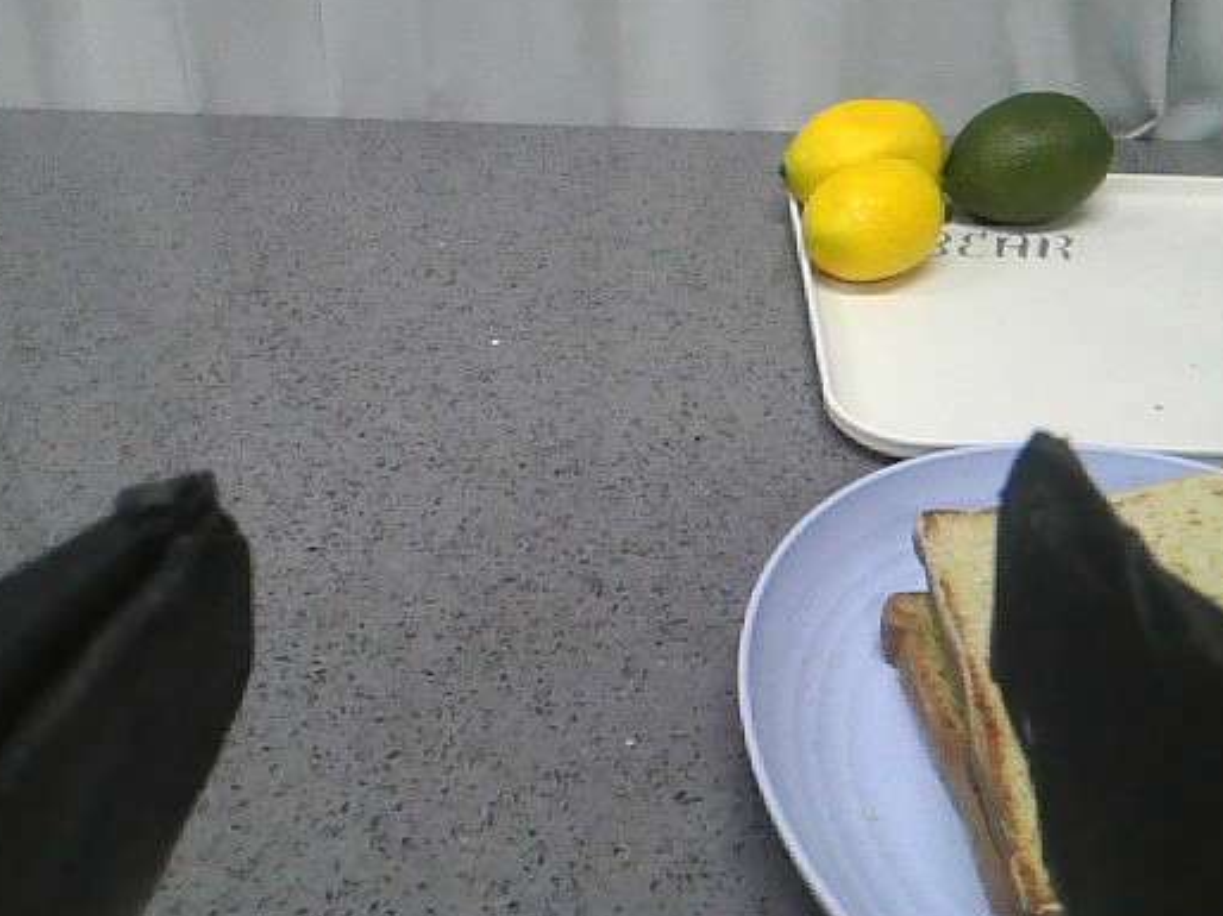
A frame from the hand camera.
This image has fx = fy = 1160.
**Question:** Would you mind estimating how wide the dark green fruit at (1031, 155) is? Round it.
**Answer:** 8 cm

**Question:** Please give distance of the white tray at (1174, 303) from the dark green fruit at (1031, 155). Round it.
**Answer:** 10 cm

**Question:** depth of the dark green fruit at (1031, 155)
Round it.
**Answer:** 59 cm

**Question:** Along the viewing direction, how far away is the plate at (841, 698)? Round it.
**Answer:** 33 cm

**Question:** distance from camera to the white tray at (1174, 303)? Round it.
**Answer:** 55 cm

